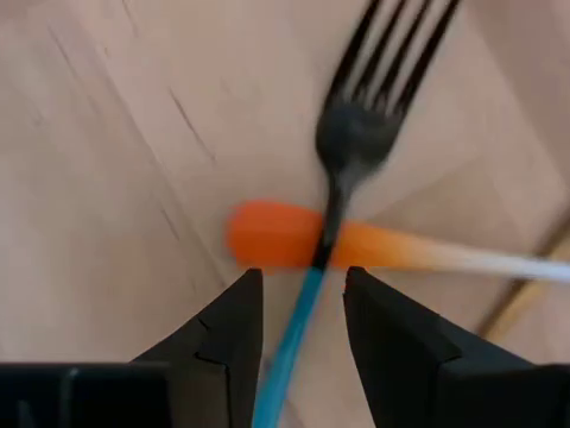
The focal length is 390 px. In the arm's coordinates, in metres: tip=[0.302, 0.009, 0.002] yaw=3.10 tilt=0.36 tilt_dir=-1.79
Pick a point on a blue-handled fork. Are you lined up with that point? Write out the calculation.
Blue-handled fork: at (336, 207)
Spot straight below the gripper: (302, 275)
Gap right in the picture ≈ 0.011 m
Gap up in the picture ≈ 0.020 m
Picture right, in the arm's axes = (cos(yaw), sin(yaw)) = (cos(3.10), sin(3.10)) = (-0.999, 0.042)
Picture up, in the arm's axes = (-sin(yaw), cos(yaw)) = (-0.042, -0.999)
Move = gap right × picture right + gap up × picture up = 0.011 × (-0.999, 0.042) + 0.020 × (-0.042, -0.999) = (-0.012, -0.020) m
Target = tip + move = (0.302, 0.009) + (-0.012, -0.020) = (0.290, -0.011) m
Distance to move = √((-0.012)² + (-0.020)²) = 0.023 m
Lined up (within 0.02 m)? 0.023 ≥ 0.02, so no
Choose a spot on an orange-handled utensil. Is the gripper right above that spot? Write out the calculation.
Orange-handled utensil: at (369, 243)
Spot straight below the gripper: (302, 275)
Gap right in the picture ≈ 0.021 m
Gap up in the picture ≈ 0.010 m
Picture right, in the arm's axes = (cos(yaw), sin(yaw)) = (cos(3.10), sin(3.10)) = (-0.999, 0.042)
Picture up, in the arm's axes = (-sin(yaw), cos(yaw)) = (-0.042, -0.999)
Move = gap right × picture right + gap up × picture up = 0.021 × (-0.999, 0.042) + 0.010 × (-0.042, -0.999) = (-0.021, -0.009) m
Target = tip + move = (0.302, 0.009) + (-0.021, -0.009) = (0.281, 0.000) m
Distance to move = √((-0.021)² + (-0.009)²) = 0.023 m
Lined up (within 0.02 m)? 0.023 ≥ 0.02, so no
